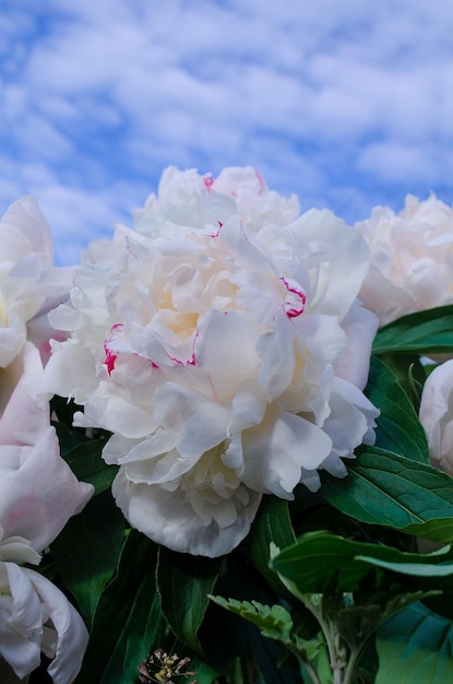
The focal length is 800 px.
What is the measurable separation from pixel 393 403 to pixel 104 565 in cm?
21

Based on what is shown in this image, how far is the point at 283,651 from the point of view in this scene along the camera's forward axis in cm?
45

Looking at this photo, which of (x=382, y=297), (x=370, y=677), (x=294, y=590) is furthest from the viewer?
(x=382, y=297)

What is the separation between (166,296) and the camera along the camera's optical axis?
470 mm

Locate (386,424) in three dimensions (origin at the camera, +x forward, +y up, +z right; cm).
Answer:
(52, -5, 10)

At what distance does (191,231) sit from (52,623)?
25 cm

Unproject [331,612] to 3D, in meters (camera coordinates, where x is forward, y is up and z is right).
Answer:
(0.36, -0.12, 0.05)

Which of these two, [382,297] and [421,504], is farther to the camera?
[382,297]

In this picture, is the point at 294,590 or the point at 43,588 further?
the point at 43,588

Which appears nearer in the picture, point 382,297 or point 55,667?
point 55,667

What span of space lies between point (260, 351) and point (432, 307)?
319mm

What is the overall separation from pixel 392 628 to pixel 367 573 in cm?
3

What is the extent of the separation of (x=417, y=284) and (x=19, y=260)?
0.35 meters

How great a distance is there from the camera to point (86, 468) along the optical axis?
0.53 metres

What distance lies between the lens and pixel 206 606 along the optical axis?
1.51 feet

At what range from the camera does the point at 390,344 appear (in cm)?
65

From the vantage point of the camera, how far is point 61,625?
0.45m

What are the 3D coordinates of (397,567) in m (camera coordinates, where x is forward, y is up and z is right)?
(0.33, -0.09, 0.07)

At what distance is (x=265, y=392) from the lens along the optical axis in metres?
0.43

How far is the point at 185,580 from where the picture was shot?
474mm

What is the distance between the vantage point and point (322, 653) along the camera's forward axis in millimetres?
469

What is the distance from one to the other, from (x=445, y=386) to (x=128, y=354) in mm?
214

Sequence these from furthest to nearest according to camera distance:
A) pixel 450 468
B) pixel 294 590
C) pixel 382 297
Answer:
pixel 382 297, pixel 450 468, pixel 294 590
